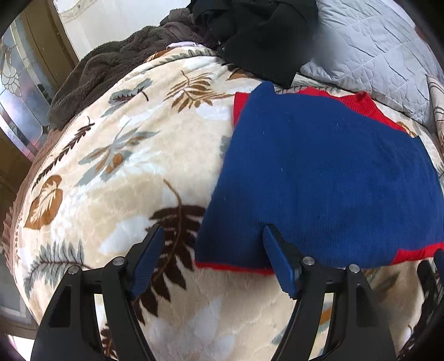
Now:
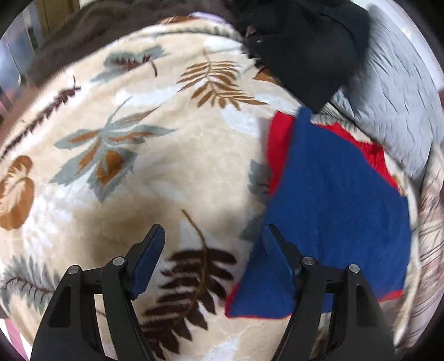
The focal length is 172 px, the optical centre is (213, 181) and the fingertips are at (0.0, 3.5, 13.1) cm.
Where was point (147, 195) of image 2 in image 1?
[137, 172]
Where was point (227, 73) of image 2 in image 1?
[201, 82]
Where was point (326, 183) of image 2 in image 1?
[294, 138]
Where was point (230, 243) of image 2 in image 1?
[202, 199]
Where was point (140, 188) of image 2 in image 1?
[132, 169]
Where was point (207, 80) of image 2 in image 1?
[183, 91]
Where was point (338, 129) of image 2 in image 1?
[310, 91]
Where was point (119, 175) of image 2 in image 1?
[120, 165]
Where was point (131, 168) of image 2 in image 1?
[128, 159]
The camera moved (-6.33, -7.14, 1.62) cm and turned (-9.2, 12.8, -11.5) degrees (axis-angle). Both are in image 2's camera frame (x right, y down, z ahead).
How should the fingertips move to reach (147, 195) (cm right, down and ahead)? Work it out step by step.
Match in image 1: (137, 172)
Lens distortion: small
With the camera's turn undone = (137, 172) rotated by (9.2, -12.8, 11.5) degrees = (89, 119)
Shift in y = 119 - 195 = -76 px
Pixels from centre = 119 - 181 = -62 px
Depth = (focal length * move down - pixels from centre * move ahead) / shift = (172 * (-7.14) - (-62) * 1.62) / (-76) = (-1228.08 - (-100.44)) / (-76) = -1127.64 / (-76) = 14.8 cm
Right of the camera ~ -6.1 cm
Down from the camera ~ 1.2 cm
From the fingertips = (right, down, depth) - fingertips = (-6.1, 1.2, 14.8) - (0.0, 3.5, 13.1) = (-6.1, -2.3, 1.7) cm
Is that point where the fingertips would close? no
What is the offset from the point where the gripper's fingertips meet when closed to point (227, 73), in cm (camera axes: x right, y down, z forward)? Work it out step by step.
Match in image 1: (201, 82)
Lens distortion: noticeable, but triangulation still works here
With the camera's turn undone = (201, 82) rotated by (9.2, -12.8, 11.5) degrees = (184, 33)
Shift in x = 184 - 227 = -43 px
Pixels from centre = 184 - 213 = -29 px
Depth = (focal length * move right - pixels from centre * move ahead) / shift = (172 * (-6.33) - (-29) * 1.62) / (-43) = (-1088.76 - (-46.98)) / (-43) = -1041.78 / (-43) = 24.2 cm
Right of the camera ~ 2.3 cm
Down from the camera ~ -17.9 cm
From the fingertips = (right, down, depth) - fingertips = (2.3, -17.9, 24.2) - (0.0, 3.5, 13.1) = (2.3, -21.4, 11.1) cm
Is that point where the fingertips would close? no
